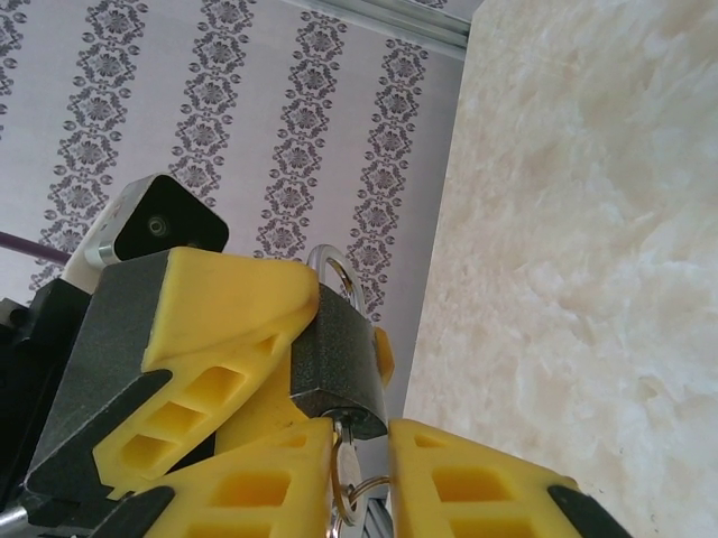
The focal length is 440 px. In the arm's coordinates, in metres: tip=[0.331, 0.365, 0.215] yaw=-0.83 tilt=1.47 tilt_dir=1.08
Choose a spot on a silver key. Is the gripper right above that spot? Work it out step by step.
Silver key: pixel (347, 469)
Spot straight below the gripper: (362, 440)
Gap right in the picture ≈ -0.008 m
Gap up in the picture ≈ -0.004 m
Picture right, in the arm's axes = (cos(yaw), sin(yaw)) = (cos(-0.83), sin(-0.83)) = (0.675, -0.738)
Picture up, in the arm's axes = (-sin(yaw), cos(yaw)) = (0.738, 0.675)
Move = gap right × picture right + gap up × picture up = -0.008 × (0.675, -0.738) + (-0.004) × (0.738, 0.675) = (-0.008, 0.003) m
Goal = tip + move = (0.331, 0.365) + (-0.008, 0.003) = (0.323, 0.368) m
Distance to move = √((-0.008)² + 0.003²) = 0.009 m
Lined up (within 0.02 m)? 0.009 < 0.02, so yes
